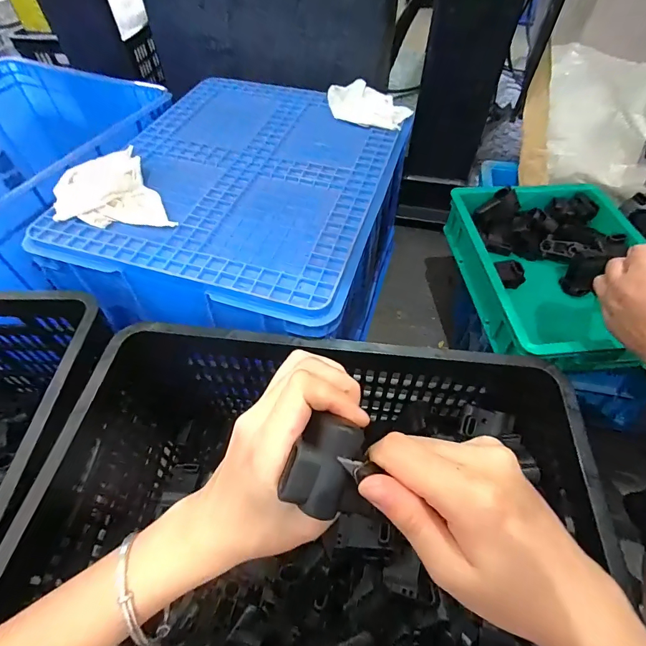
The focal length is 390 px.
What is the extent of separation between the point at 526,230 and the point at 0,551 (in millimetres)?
763

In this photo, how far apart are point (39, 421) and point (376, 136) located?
635 millimetres

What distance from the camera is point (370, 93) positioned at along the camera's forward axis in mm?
725

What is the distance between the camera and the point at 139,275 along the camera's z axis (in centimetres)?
51.0

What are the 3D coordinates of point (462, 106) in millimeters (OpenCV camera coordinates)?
(271, -418, 745)

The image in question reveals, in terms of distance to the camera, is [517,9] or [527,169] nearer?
[517,9]

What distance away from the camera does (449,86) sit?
2.383 ft

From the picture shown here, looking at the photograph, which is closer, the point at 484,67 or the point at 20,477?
the point at 20,477

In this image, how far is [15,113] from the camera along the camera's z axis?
0.896 m

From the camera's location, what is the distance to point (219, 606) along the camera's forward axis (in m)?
0.437

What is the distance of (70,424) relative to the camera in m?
0.404

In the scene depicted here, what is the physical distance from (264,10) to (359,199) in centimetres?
46.0

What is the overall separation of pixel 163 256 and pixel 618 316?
0.526 meters

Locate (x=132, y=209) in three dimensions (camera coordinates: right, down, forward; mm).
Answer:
(-274, -163, 558)

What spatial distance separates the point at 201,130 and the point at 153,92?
7.98 inches

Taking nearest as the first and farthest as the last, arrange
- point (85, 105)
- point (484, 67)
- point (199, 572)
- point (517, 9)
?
point (199, 572), point (517, 9), point (484, 67), point (85, 105)

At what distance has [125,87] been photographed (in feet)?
2.643

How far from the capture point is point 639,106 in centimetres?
74.4

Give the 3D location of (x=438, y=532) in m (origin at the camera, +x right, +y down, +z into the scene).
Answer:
(0.048, 0.087, 0.160)

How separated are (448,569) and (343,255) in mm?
397

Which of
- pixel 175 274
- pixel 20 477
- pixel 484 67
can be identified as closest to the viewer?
pixel 20 477

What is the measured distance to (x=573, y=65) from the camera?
0.747m

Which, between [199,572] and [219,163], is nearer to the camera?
[199,572]
